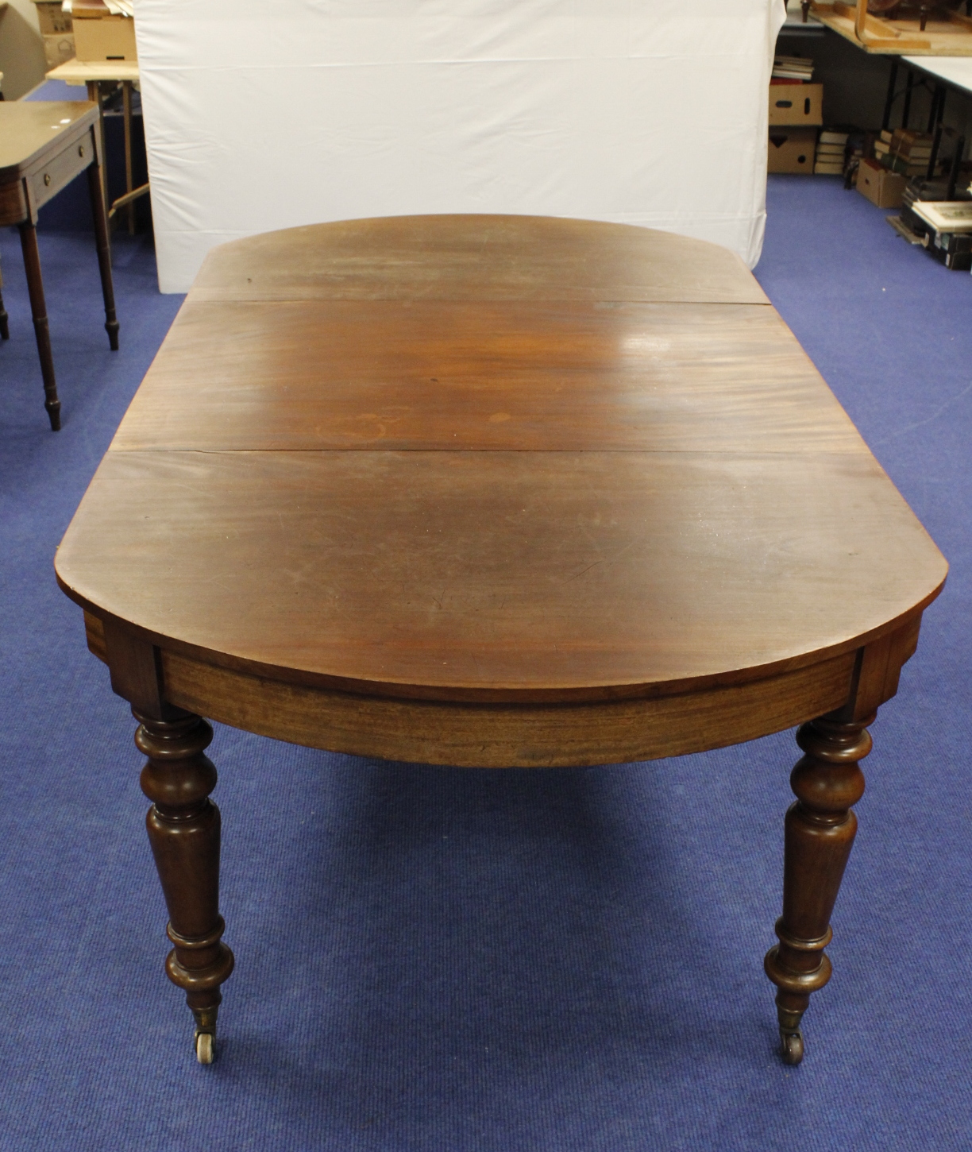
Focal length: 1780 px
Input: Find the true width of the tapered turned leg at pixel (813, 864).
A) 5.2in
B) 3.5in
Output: B
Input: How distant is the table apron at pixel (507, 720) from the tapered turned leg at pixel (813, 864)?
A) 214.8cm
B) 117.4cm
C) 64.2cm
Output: C
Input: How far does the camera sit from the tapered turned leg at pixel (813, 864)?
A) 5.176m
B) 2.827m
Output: B
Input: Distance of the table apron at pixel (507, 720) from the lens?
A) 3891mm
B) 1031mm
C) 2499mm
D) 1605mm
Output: C
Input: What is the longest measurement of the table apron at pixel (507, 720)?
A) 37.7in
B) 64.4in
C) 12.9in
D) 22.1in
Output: A
